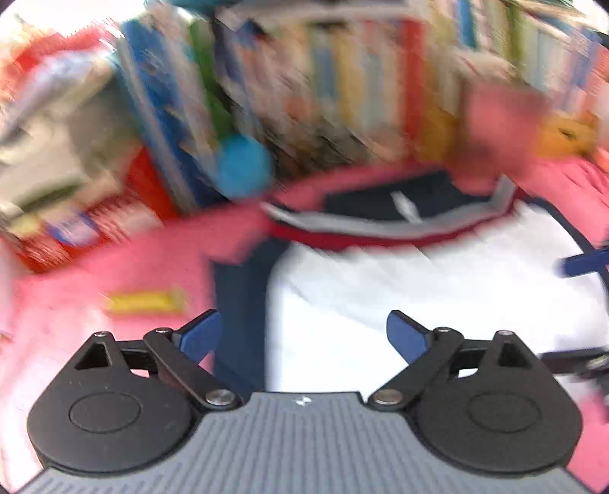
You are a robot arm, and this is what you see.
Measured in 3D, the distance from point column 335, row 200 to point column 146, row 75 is 26.5 centimeters.
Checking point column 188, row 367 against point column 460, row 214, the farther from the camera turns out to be point column 460, row 214.
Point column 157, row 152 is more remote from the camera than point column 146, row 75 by 7.0 centimeters.
